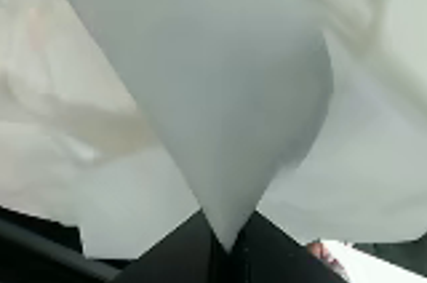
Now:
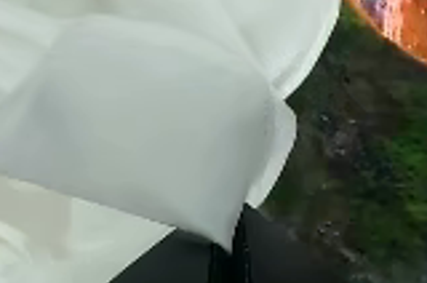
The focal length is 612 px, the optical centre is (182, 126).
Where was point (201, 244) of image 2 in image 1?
on the gripper
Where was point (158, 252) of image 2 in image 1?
on the gripper
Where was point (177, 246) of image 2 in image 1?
on the gripper
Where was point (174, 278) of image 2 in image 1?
on the gripper
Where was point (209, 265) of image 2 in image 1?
on the gripper
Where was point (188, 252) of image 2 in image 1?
on the gripper
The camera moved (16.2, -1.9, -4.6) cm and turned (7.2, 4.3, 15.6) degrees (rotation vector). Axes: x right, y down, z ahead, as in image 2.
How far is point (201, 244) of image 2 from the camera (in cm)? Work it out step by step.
Same point in image 1: it moves with the camera, so can't triangulate
Estimated depth ≈ 13.7 cm
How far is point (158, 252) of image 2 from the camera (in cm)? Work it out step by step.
Same point in image 1: it moves with the camera, so can't triangulate
Estimated depth ≈ 13.2 cm
